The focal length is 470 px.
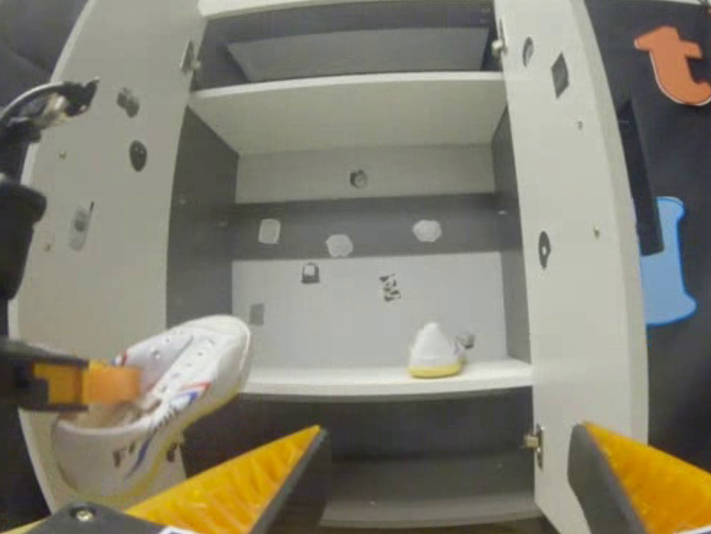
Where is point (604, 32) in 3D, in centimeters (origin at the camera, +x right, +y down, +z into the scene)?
(61.9, -69.6, 92.5)

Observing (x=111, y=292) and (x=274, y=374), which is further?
(x=274, y=374)

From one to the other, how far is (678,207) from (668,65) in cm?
44.1

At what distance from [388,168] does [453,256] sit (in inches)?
9.02

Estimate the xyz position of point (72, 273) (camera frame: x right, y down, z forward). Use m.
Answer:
(-0.266, 0.011, 0.374)

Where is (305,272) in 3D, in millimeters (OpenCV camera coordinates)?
(-95, 11, 858)

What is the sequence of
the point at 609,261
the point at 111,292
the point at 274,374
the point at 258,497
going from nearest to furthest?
the point at 258,497
the point at 609,261
the point at 111,292
the point at 274,374

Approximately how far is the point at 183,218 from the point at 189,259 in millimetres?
69

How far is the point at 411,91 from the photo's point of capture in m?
0.656

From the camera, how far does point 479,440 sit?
29.06 inches

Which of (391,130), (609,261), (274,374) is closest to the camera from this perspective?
(609,261)

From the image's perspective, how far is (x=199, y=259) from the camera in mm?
718

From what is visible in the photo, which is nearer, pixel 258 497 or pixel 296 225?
pixel 258 497

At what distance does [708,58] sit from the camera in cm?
83.6

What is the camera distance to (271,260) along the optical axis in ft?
2.844

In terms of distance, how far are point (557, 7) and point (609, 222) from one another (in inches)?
9.55

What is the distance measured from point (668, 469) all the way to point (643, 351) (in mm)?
203

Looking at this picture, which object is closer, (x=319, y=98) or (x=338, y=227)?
(x=319, y=98)

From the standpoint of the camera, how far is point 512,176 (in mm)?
652

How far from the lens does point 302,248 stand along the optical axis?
2.835ft

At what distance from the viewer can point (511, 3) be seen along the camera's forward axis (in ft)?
1.641

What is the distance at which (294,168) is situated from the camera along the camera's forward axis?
884 millimetres

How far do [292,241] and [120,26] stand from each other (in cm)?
54.6
